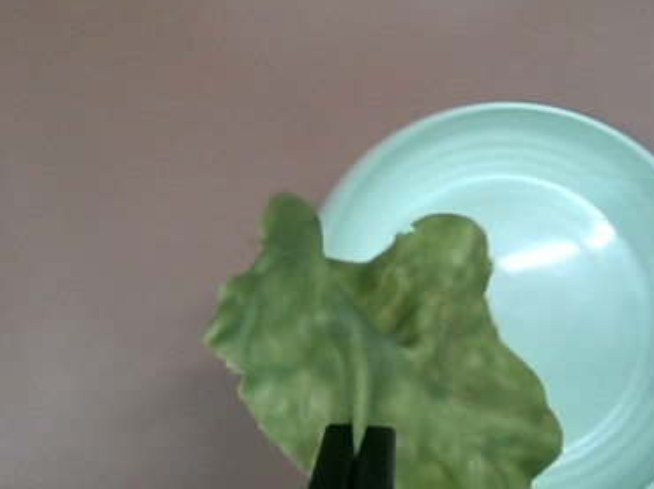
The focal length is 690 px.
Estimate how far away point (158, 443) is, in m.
0.309
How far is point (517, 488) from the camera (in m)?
0.158
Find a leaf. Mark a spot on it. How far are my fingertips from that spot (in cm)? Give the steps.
Where the fingertips would meet: at (358, 487), depth ~ 16.4 cm
Leaf: at (386, 343), depth ~ 16.9 cm
Ahead = object depth - fingertip depth = 16.9 - 16.4 = 0.5 cm
Right of the fingertips ~ 0.7 cm
Down from the fingertips ~ -3.4 cm
Total distance = sqrt(ahead**2 + right**2 + down**2) = sqrt(0.5**2 + 0.7**2 + (-3.4)**2) = 3.5 cm
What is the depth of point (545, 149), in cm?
33.5
